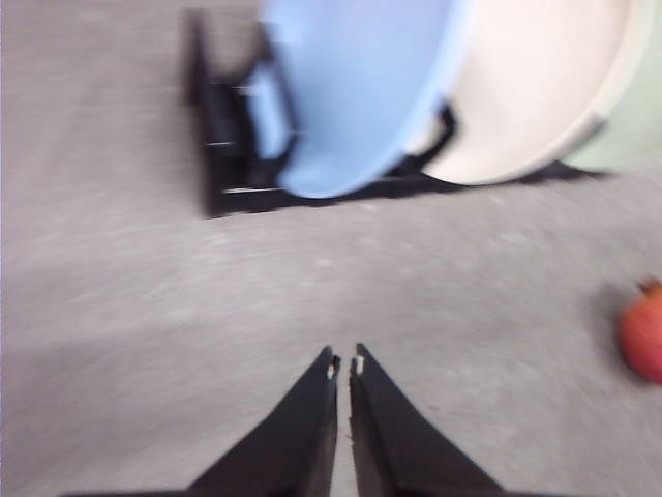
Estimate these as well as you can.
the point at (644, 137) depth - 0.415 meters
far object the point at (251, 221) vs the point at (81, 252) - The point at (251, 221)
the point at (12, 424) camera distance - 0.248 meters
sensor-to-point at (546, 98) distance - 0.343 meters
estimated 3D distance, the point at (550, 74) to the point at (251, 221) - 0.243 meters
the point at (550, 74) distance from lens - 0.343 meters
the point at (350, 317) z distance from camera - 0.334 meters
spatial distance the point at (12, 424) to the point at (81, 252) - 0.106 meters
